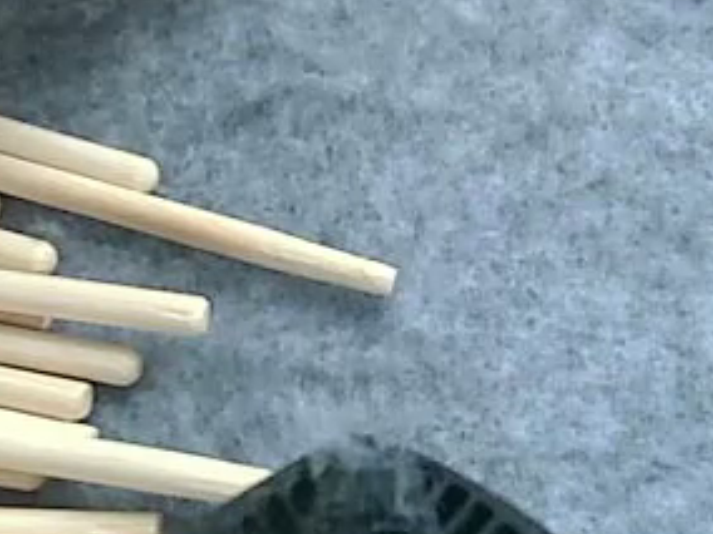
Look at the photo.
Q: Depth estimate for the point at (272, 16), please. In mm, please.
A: Around 184 mm.
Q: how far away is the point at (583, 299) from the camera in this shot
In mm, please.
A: Around 166 mm.
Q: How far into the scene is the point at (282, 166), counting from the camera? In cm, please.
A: Around 18 cm.
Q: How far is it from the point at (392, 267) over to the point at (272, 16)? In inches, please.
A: Around 2 in.
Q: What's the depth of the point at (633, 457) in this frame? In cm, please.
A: Around 16 cm.
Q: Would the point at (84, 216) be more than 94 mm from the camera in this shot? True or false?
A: True.
